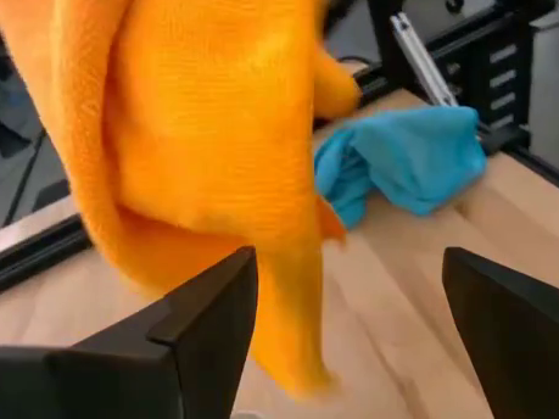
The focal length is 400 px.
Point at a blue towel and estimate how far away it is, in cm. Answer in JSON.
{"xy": [407, 151], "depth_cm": 40.7}
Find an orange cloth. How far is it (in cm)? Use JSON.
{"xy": [180, 72], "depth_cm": 12.0}
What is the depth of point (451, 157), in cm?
42.2
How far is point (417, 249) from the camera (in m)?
0.385
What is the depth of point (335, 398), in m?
0.312
